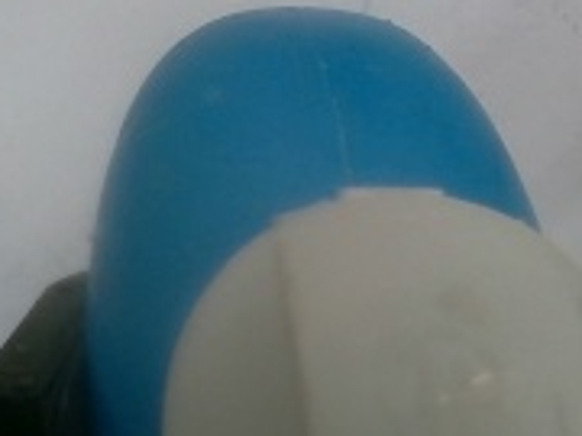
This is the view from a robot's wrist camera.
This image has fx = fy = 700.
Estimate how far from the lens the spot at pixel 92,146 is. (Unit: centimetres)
The depth is 40.9 centimeters.
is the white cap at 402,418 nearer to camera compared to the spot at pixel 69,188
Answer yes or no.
Yes.
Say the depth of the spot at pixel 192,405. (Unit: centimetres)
The spot at pixel 192,405 sits about 6.3 centimeters away.
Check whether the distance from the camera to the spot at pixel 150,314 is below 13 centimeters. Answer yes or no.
Yes.
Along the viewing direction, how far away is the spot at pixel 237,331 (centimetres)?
The depth is 6.1 centimeters.
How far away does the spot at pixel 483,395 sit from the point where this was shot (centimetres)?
It's 5.5 centimeters away.
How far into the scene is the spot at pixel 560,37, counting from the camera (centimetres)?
Depth: 45.0 centimeters.
